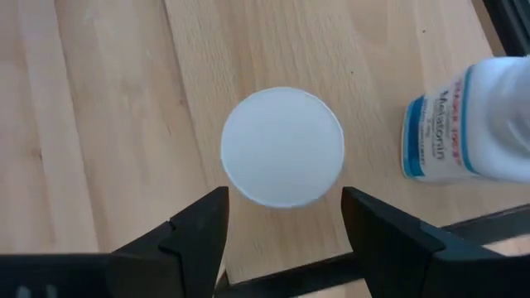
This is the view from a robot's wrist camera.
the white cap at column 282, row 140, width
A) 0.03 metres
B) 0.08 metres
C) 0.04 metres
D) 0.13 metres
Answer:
C
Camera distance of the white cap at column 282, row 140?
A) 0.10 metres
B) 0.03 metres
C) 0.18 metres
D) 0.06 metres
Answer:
A
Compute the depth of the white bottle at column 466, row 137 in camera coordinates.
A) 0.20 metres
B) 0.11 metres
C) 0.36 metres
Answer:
B
